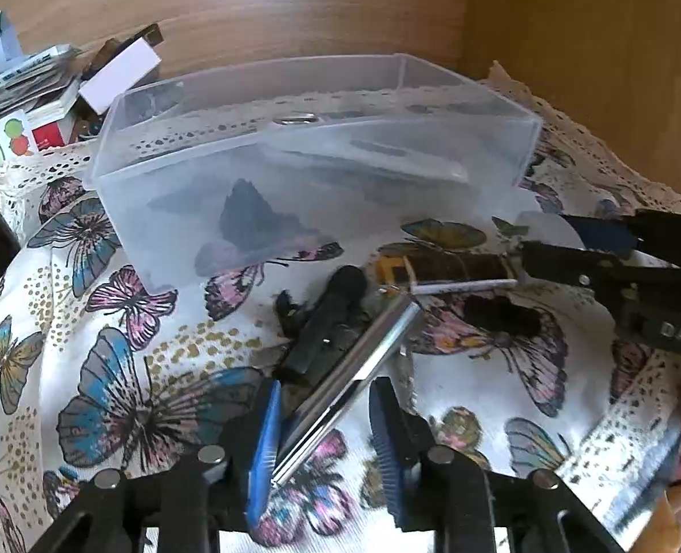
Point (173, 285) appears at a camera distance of 16.3 cm.
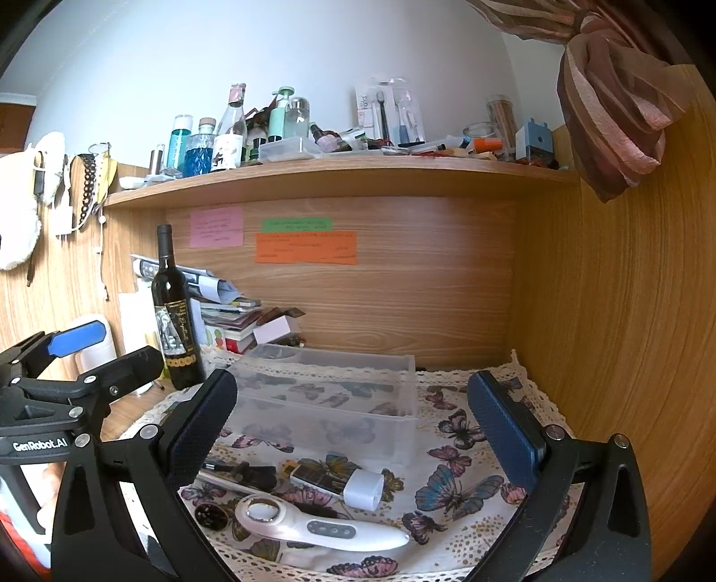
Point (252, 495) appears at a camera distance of 19.1 cm.
